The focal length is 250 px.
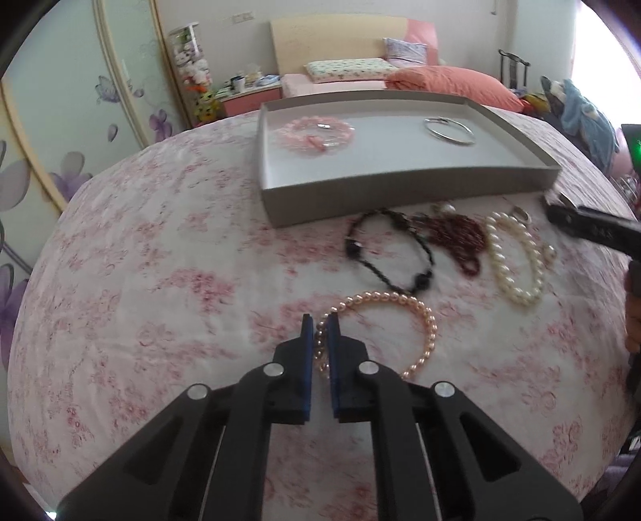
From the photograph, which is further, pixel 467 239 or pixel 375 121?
pixel 375 121

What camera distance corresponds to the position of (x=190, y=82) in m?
1.354

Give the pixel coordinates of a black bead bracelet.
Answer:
(385, 249)

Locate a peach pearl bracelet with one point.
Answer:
[425,321]

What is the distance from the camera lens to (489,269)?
139 millimetres

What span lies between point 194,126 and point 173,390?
7.558 ft

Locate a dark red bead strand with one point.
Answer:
[457,237]

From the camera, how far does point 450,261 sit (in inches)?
5.74

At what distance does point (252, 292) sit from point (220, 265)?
34 millimetres

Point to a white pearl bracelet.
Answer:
[517,257]

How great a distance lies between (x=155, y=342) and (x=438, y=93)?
1.476 feet

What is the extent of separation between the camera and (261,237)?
0.559ft

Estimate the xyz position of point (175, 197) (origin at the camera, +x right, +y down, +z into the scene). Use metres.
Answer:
(-0.148, -0.066, 0.216)

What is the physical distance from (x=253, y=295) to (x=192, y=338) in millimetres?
48

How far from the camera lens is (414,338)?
0.120 meters

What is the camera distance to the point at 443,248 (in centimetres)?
15.2

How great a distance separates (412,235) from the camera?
16.0 centimetres

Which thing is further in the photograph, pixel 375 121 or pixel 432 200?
pixel 375 121

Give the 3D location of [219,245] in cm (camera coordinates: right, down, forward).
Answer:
(-7.3, -1.2, 17.0)

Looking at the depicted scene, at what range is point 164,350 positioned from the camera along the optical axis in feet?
0.407

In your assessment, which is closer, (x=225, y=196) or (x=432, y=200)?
(x=432, y=200)
